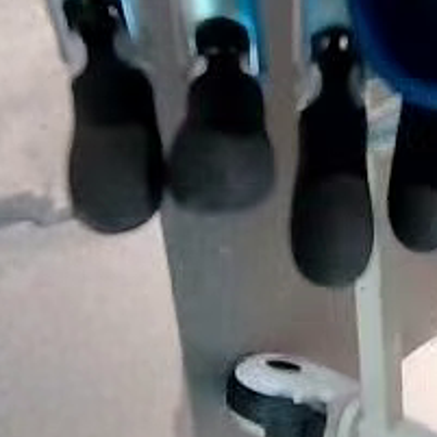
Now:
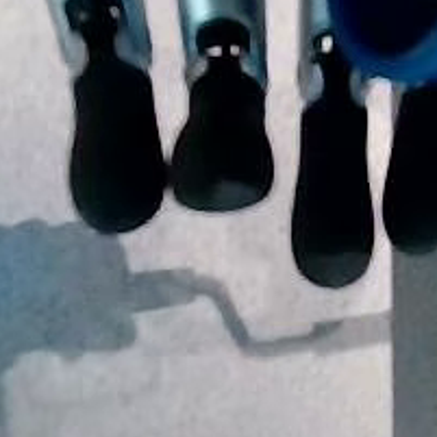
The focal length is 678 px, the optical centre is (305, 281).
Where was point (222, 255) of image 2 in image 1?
out of view
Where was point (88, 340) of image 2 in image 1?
out of view
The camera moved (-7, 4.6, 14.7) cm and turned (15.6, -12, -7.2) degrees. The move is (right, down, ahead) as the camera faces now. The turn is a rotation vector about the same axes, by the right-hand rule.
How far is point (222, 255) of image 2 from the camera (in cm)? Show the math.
In image 1: out of view, so can't triangulate
Estimated depth ≈ 42.2 cm
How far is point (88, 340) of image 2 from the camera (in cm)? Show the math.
In image 1: out of view, so can't triangulate
Estimated depth ≈ 38.5 cm
